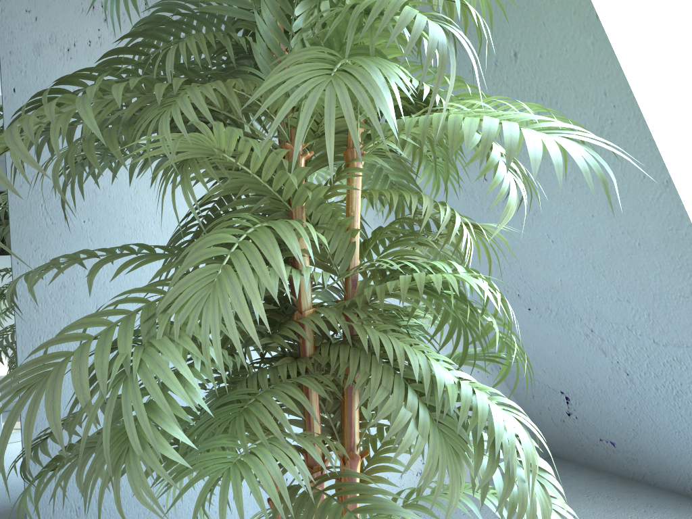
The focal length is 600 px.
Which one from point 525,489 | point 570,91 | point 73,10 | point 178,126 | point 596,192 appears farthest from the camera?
point 73,10

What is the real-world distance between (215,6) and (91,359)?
121 centimetres

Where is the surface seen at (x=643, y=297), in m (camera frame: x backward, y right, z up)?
(-1.81, 0.90, -0.11)

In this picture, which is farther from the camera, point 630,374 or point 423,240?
point 630,374

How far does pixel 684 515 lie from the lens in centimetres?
219

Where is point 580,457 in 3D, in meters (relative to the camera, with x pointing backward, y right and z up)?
(-2.72, 1.07, -0.90)

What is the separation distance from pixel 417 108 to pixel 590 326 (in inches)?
52.3

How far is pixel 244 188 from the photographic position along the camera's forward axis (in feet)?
2.90

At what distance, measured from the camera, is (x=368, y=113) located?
1.87 ft

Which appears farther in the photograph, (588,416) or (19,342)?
(588,416)

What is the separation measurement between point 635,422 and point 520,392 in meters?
0.54

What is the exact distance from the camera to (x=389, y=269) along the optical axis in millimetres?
983

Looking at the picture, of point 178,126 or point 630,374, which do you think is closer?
point 178,126

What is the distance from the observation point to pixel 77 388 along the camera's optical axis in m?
0.63

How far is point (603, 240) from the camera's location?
1.77 meters

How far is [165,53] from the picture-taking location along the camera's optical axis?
112 cm

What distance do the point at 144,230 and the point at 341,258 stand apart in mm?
1119

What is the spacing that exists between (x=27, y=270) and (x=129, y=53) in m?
0.92

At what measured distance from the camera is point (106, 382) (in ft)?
2.08

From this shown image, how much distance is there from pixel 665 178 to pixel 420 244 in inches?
30.6

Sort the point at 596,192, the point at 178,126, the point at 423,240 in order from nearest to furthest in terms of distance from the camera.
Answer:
the point at 178,126 < the point at 423,240 < the point at 596,192

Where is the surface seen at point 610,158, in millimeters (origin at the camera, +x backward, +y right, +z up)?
(-1566, 691, 264)

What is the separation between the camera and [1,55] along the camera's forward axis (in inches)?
66.4
